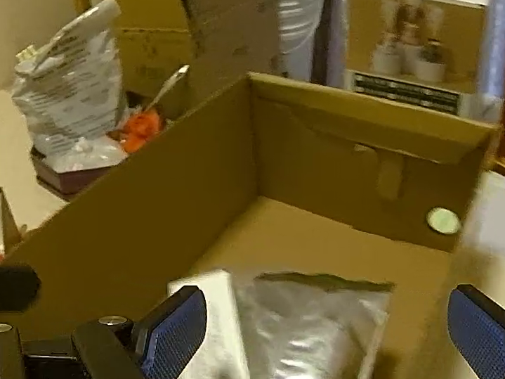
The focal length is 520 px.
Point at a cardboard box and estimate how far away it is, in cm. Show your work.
Position in the image: (414, 18)
Edges: (347, 29), (482, 44)
Span in the image = √((482 − 347)² + (44 − 29)²) = 136 px
True span ≈ 12.6 cm
Depth = focal length × true span ÷ span in the image = 520 × 12.6 ÷ 136 = 48.2 cm
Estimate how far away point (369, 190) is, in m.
0.42
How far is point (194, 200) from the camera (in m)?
0.40
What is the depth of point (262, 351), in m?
0.26
